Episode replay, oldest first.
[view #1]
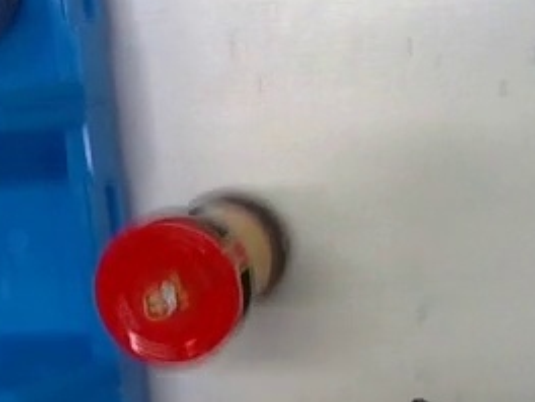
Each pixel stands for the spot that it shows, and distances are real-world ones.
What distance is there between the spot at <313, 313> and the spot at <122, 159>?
Around 14.5 centimetres, point to point.
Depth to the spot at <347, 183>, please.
I'd estimate 45.3 centimetres.
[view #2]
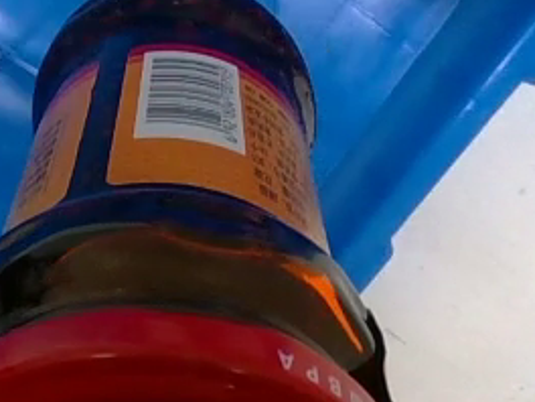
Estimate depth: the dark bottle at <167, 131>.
13.0 centimetres from the camera.
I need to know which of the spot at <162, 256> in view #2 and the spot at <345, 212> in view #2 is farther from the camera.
The spot at <345, 212> in view #2 is more distant.
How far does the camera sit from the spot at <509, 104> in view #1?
Its depth is about 43.4 centimetres.
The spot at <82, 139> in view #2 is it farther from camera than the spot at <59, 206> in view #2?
Yes
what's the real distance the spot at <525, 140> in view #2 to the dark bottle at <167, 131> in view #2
Roughly 22.4 centimetres.
